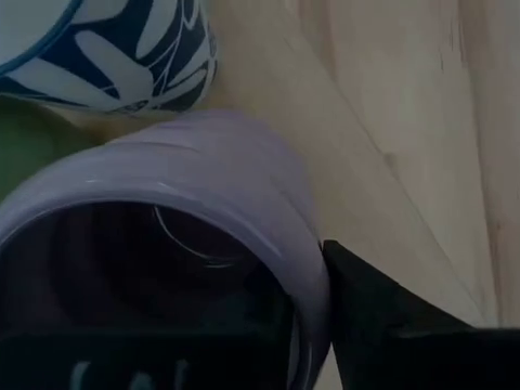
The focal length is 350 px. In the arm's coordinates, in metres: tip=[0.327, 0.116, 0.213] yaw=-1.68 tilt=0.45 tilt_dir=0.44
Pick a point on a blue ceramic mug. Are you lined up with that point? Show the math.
Blue ceramic mug: at (111, 55)
Spot straight below the gripper: (313, 259)
Gap right in the picture ~ -0.060 m
Gap up in the picture ~ 0.064 m
Picture right, in the arm's axes = (cos(yaw), sin(yaw)) = (cos(-1.68), sin(-1.68)) = (-0.109, -0.994)
Picture up, in the arm's axes = (-sin(yaw), cos(yaw)) = (0.994, -0.109)
Move = gap right * picture right + gap up * picture up = -0.060 * (-0.109, -0.994) + 0.064 * (0.994, -0.109) = (0.070, 0.053) m
New position = tip + move = (0.327, 0.116) + (0.070, 0.053) = (0.397, 0.169) m
Length of the move = sqrt(0.070**2 + 0.053**2) = 0.088 m
Lined up (within 0.02 m)? 0.088 >= 0.02, so no
